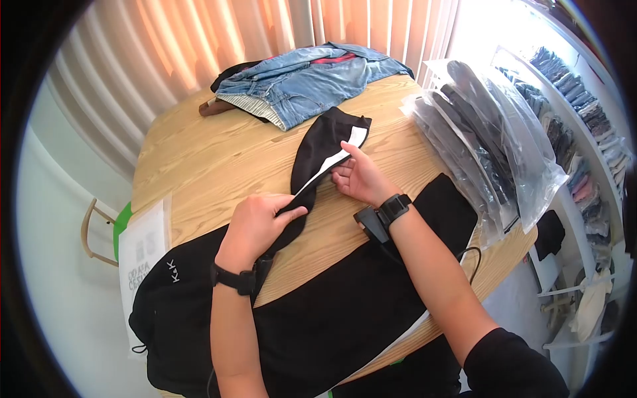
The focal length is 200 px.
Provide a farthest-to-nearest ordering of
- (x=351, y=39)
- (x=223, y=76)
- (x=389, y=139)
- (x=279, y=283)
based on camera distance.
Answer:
(x=351, y=39)
(x=223, y=76)
(x=389, y=139)
(x=279, y=283)

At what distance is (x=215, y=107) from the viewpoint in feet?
1.89

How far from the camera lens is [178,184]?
1.540 feet

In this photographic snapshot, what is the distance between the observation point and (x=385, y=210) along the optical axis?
13.35 inches

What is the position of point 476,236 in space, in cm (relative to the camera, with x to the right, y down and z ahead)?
(32.0, 6.5, 35.8)

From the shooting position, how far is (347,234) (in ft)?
1.27

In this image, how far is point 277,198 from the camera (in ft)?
0.91

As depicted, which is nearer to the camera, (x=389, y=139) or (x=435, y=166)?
(x=435, y=166)

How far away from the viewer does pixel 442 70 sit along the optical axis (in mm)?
319

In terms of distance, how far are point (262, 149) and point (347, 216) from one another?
286 millimetres

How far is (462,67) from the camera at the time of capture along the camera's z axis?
0.901ft

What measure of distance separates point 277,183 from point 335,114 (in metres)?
0.26

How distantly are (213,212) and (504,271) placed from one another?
69.9 centimetres

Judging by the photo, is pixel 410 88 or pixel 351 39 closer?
pixel 410 88

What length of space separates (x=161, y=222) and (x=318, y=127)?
501mm

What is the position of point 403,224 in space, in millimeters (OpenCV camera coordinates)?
(124, 30, 327)

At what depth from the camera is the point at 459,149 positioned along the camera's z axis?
35.9cm

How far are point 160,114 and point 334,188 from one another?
964 mm

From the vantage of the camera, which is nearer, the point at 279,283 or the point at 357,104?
the point at 279,283

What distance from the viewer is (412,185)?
42.5cm

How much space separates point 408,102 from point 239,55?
31.44 inches

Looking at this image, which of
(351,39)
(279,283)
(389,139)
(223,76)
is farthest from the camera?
(351,39)

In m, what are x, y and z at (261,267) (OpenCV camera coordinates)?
(-0.104, 0.094, 0.294)
